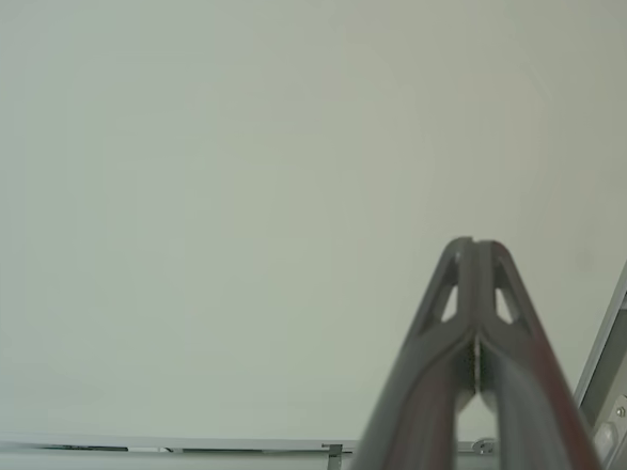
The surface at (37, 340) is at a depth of 84.9 centimetres.
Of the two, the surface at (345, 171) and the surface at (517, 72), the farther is the surface at (345, 171).
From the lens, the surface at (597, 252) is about 69.5 centimetres away.
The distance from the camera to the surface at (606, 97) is 58.3 centimetres.
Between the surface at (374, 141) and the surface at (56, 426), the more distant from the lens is the surface at (56, 426).
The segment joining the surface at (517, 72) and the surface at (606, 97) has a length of 12.2 centimetres.
